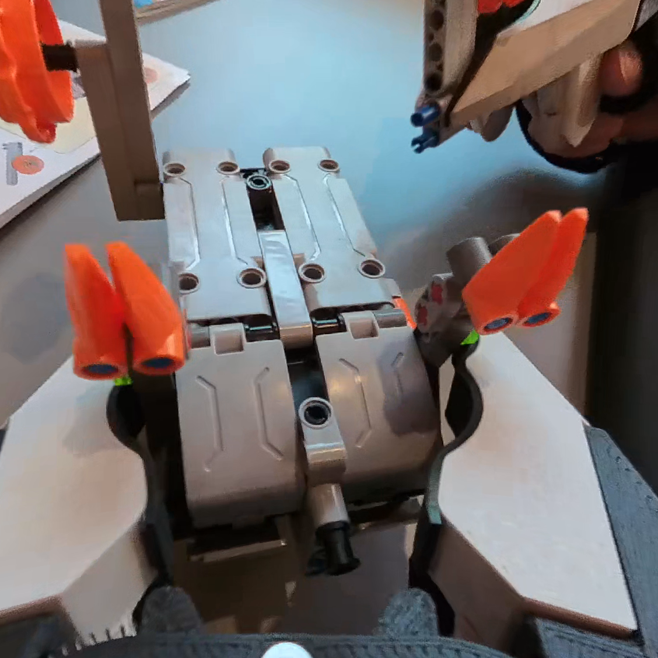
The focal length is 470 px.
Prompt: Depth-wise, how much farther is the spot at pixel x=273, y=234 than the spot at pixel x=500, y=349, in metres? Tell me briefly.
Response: Depth difference is 0.022 m.

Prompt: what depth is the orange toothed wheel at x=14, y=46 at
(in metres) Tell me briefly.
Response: Depth: 0.105 m.

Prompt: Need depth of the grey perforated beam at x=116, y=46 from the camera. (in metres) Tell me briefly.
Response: Approximately 0.114 m.

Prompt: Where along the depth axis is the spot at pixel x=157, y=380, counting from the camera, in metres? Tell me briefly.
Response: 0.097 m.

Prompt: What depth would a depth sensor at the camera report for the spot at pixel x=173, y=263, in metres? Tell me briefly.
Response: About 0.120 m from the camera.

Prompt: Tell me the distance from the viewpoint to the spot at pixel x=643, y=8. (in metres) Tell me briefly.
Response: Maybe 0.155 m.

